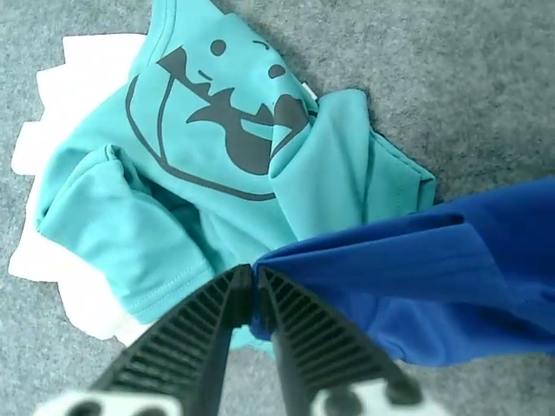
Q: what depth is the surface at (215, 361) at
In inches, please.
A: roughly 3.7 inches
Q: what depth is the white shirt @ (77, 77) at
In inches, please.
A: roughly 10.7 inches
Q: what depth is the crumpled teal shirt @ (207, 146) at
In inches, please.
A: roughly 8.6 inches
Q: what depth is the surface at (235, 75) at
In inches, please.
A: roughly 9.0 inches
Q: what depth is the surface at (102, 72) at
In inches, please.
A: roughly 10.6 inches
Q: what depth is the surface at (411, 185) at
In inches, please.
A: roughly 8.9 inches
